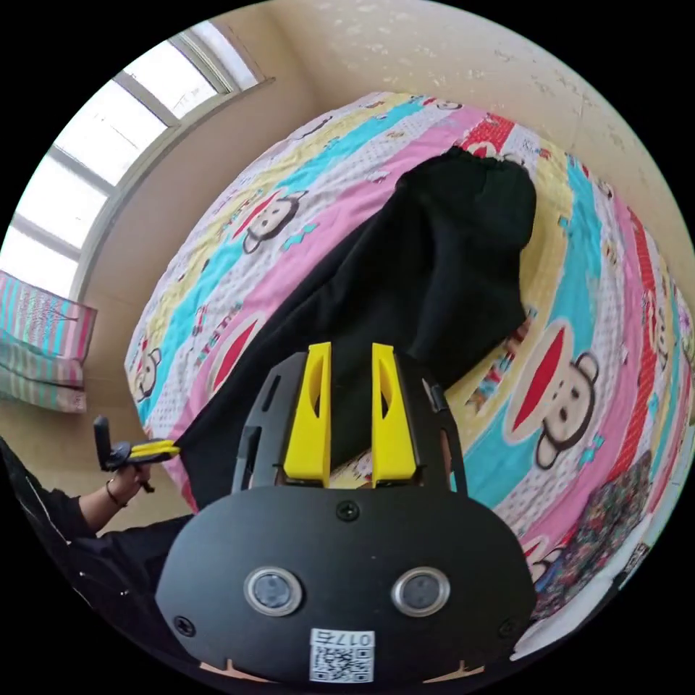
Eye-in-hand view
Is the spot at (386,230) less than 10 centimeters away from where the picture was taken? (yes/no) No
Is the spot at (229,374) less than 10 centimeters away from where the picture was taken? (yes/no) No
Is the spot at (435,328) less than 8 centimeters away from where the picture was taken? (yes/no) No
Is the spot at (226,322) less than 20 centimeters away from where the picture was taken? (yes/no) No
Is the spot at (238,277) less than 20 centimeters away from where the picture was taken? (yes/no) No
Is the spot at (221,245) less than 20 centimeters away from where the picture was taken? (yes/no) No
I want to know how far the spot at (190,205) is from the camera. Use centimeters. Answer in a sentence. Along the camera's viewing axis, the spot at (190,205) is 62.3 centimeters out.
